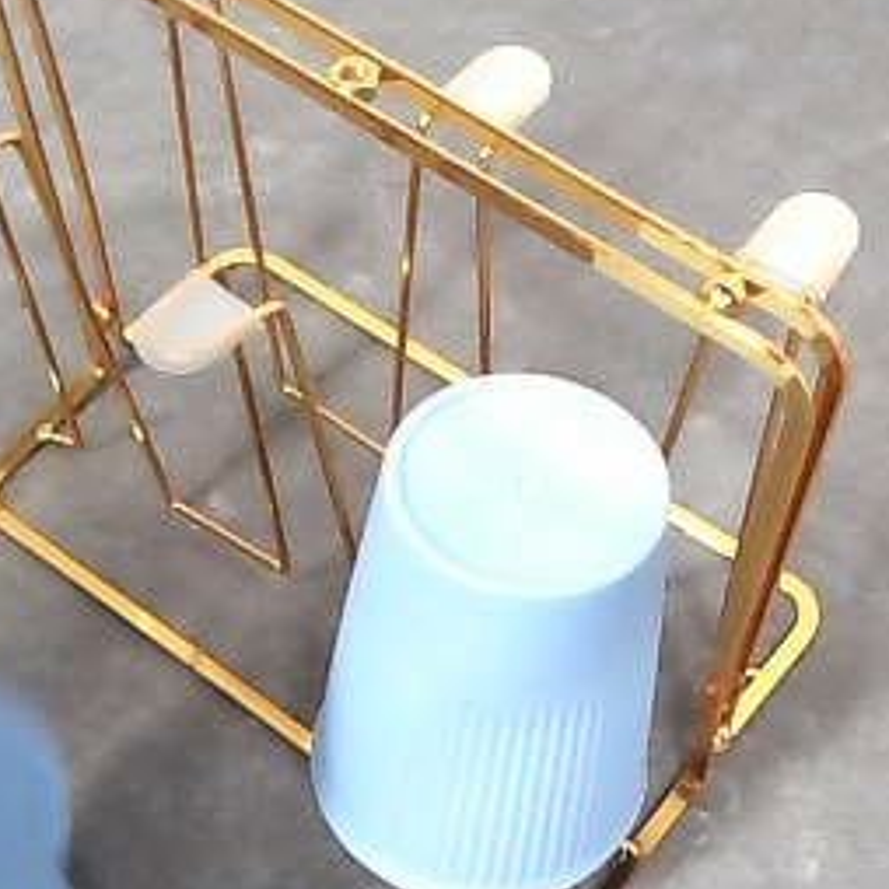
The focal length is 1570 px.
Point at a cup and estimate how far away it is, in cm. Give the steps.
Pixel: (484, 726)
Opposite edges: (339, 625), (656, 654)
Apparent span = √((656 - 339)² + (654 - 625)²) = 318 px
Real span ≈ 6.5 cm
Distance = focal length × real span / apparent span = 1570 × 6.5 / 318 = 32.1 cm
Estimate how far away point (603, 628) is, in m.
0.300
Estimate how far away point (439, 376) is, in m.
0.499
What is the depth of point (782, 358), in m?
0.290
